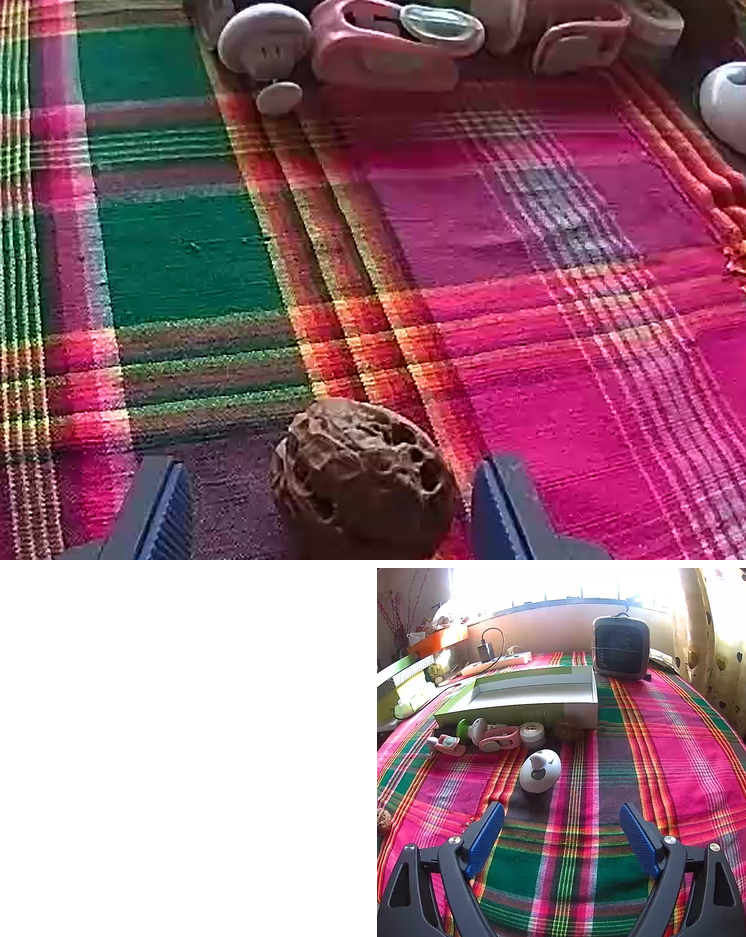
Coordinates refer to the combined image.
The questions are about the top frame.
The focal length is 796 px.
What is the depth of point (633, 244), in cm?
20.1
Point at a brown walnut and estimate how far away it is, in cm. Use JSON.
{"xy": [364, 489], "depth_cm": 11.7}
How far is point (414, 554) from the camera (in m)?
0.12
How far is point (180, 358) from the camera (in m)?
0.16
